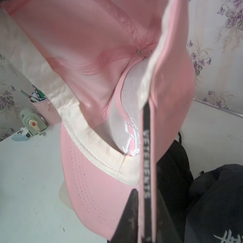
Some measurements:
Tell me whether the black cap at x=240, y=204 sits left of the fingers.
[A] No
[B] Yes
[A]
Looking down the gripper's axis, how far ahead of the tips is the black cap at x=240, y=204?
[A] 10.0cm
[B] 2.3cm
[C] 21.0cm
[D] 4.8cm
[A]
